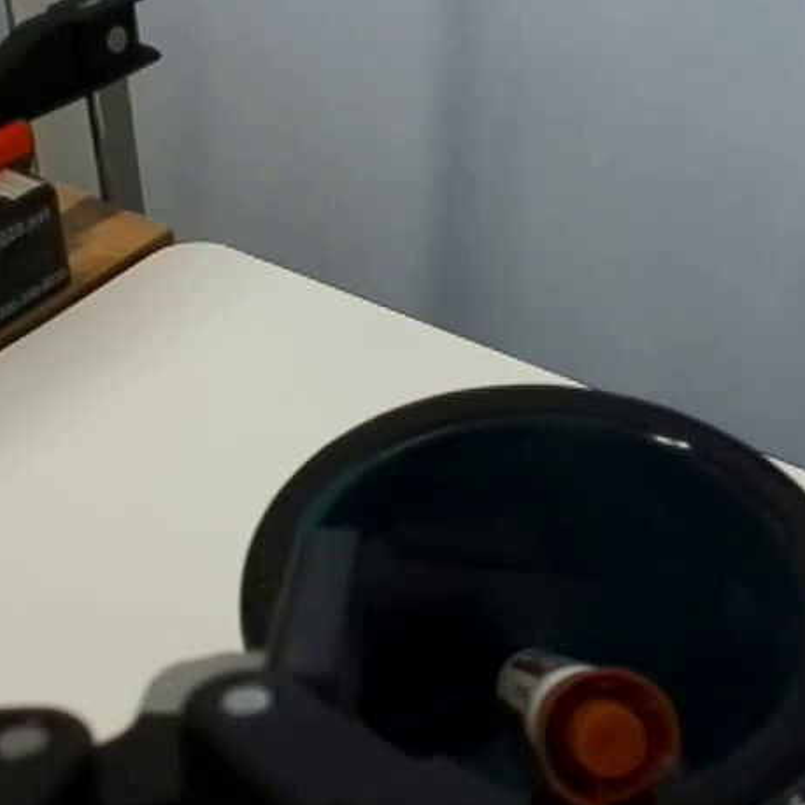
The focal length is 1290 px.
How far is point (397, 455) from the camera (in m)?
0.238
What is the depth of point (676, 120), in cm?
103.6
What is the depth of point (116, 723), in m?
0.299
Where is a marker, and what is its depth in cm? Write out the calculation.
Pixel: (600, 719)
Opposite edges: (534, 749), (656, 684)
Apparent size = √((656 − 534)² + (749 − 684)²) = 138 px
Physical size ≈ 1.9 cm
Distance from the camera = focal length × physical size / apparent size = 1290 × 1.9 / 138 = 17.8 cm
